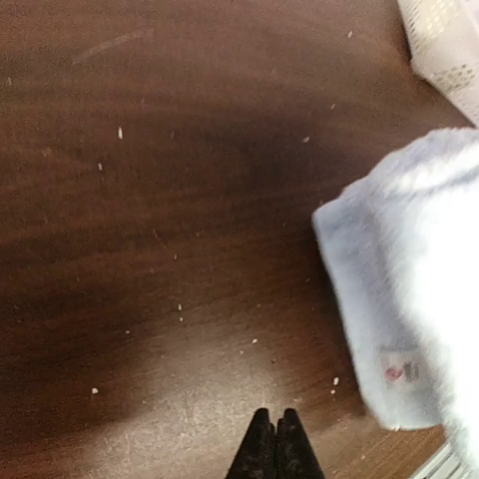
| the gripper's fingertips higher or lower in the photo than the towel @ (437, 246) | Lower |
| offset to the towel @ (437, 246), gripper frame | 2.3 inches right, 1.6 inches up, 1.6 inches forward |
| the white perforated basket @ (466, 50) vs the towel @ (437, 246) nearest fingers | The towel |
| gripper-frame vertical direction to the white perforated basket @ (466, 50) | Up |
